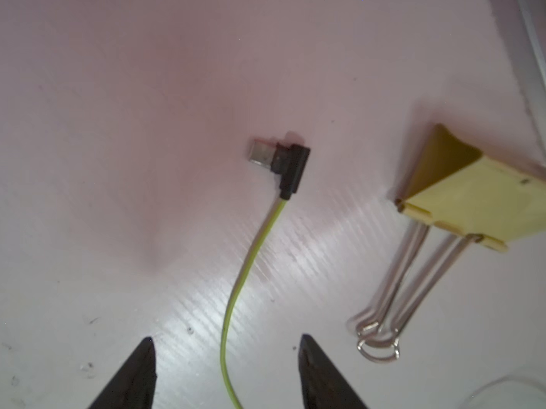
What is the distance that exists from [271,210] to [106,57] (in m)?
0.082

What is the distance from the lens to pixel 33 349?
0.111 meters

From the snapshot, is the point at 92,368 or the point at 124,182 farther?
the point at 92,368

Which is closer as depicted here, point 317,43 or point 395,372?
point 317,43

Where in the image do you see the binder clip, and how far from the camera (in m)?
(496, 200), 0.105 m

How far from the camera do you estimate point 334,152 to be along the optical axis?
0.110 metres

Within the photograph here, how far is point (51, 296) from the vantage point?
0.344 ft

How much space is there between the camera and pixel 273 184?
0.357 feet

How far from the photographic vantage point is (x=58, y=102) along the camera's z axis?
8.3 cm

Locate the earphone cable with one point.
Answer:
(244,276)

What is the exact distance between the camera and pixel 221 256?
0.376 ft

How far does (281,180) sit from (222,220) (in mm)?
29

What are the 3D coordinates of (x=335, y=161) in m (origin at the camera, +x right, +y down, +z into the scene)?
(0.024, -0.016, 0.111)

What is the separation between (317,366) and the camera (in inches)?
3.27

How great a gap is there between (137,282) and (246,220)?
0.188 ft

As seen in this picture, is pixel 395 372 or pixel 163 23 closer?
pixel 163 23

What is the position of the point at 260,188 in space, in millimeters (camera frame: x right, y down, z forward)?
(-6, -6, 108)

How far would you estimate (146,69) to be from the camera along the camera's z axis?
0.285 feet

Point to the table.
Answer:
(32, 172)
